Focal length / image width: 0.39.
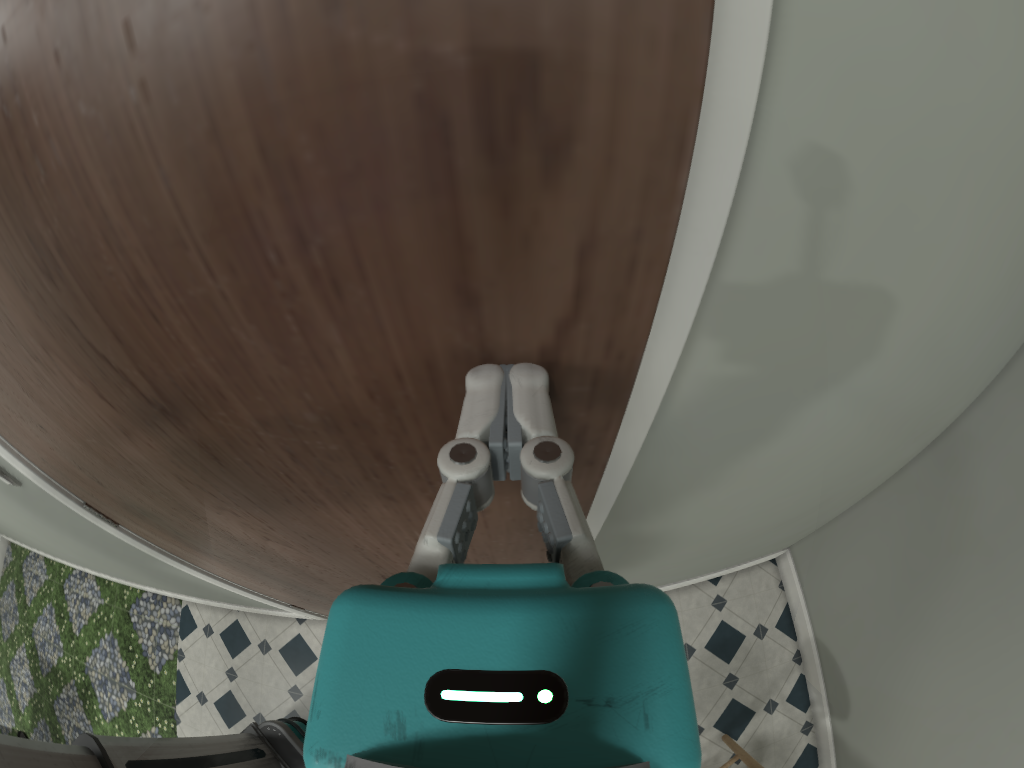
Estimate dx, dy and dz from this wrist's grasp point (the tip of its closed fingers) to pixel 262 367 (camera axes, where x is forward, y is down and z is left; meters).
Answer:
(0.004, -0.012, 0.088)

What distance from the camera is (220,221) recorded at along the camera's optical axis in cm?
7.9

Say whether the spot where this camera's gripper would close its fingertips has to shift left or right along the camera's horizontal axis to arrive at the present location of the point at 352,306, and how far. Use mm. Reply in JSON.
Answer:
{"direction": "left", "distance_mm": 43}

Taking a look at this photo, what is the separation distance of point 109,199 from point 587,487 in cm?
23.1

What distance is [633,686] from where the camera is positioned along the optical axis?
0.042 metres

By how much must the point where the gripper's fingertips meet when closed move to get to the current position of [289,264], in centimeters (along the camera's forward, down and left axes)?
(-2.8, -3.8, 5.8)

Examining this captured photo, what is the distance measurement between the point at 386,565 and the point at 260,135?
38.2 centimetres

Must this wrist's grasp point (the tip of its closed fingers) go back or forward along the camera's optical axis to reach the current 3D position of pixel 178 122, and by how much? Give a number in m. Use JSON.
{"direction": "back", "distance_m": 0.064}

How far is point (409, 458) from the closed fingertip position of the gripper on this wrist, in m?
0.075

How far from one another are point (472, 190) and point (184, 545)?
2.305ft

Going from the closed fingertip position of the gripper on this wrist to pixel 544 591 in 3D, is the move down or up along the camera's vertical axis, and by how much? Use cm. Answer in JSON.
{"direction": "down", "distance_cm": 2.6}

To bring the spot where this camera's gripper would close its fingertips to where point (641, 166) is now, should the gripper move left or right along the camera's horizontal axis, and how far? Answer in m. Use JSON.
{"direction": "right", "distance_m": 0.029}

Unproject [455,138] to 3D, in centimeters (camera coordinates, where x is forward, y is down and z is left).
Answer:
(7.0, -4.9, 1.1)

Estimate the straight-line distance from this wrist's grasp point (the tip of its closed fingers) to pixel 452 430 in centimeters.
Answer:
4.3

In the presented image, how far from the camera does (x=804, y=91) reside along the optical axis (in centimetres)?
11.0

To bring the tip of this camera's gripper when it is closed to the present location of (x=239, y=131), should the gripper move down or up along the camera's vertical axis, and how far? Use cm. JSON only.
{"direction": "up", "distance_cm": 6.2}

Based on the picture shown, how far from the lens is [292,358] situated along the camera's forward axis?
0.397ft

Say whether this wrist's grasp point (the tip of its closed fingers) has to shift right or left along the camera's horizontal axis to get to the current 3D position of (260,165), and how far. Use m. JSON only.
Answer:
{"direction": "left", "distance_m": 0.056}

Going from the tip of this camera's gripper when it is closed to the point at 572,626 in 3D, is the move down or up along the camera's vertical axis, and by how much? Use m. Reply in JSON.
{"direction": "down", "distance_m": 0.028}

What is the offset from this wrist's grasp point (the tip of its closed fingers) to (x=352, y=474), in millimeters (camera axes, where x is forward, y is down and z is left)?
(70, 40, 80)
